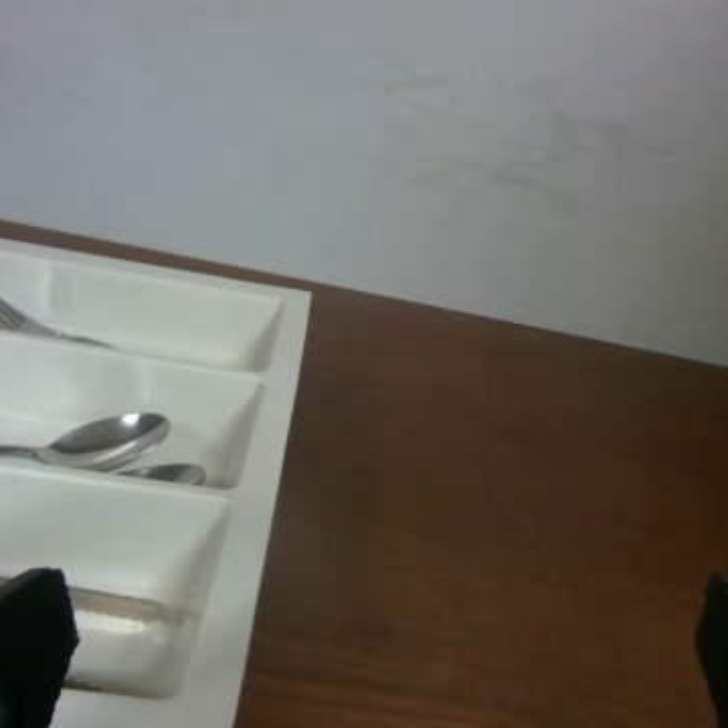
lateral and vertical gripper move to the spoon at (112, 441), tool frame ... 5.5in left, then 4.2in down
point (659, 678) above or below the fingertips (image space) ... below
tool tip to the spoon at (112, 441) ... 11.0in
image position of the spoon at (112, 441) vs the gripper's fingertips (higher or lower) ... higher
